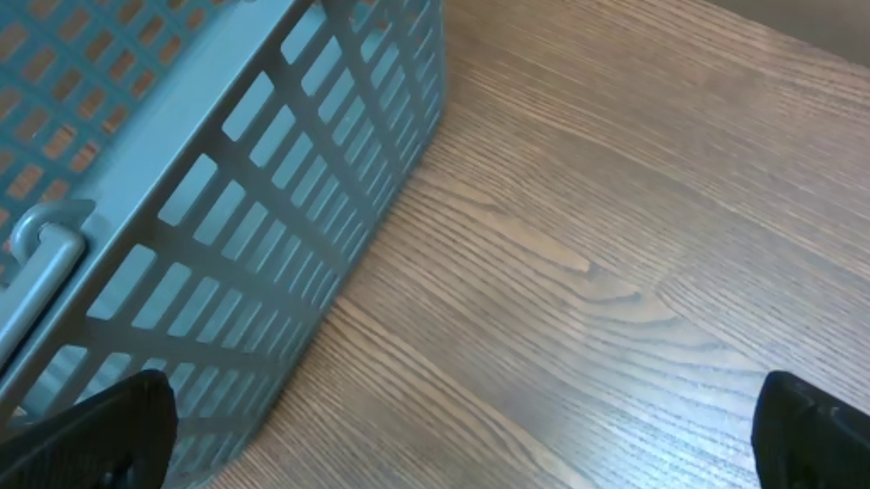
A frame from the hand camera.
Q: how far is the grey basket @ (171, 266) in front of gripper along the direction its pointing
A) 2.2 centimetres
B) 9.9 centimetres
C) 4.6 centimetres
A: B
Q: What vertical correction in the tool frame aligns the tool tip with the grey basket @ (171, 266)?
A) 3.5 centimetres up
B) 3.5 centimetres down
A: B
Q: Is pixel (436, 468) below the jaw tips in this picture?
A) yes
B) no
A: A
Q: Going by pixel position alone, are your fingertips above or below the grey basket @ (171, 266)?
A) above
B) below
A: B
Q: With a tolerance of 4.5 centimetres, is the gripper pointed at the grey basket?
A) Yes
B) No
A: B
